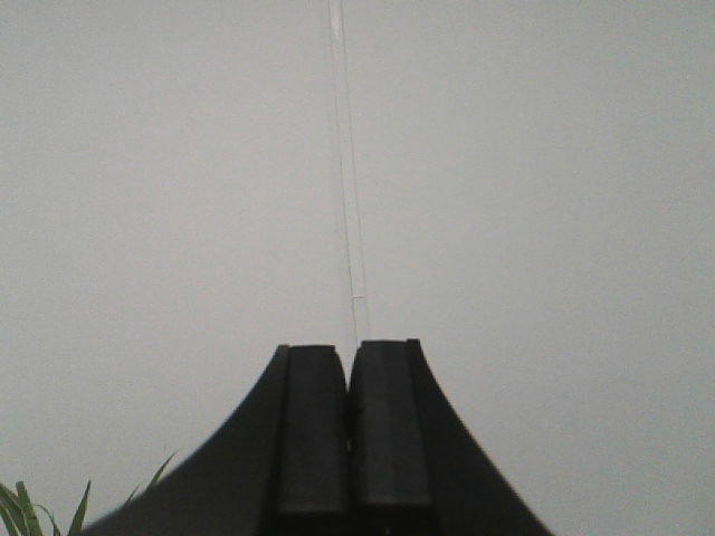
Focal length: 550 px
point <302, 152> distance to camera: 1095 mm
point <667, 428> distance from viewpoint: 1032 mm
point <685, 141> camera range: 1129 mm
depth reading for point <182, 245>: 1053 mm
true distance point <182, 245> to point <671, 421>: 977 mm
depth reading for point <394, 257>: 1067 mm
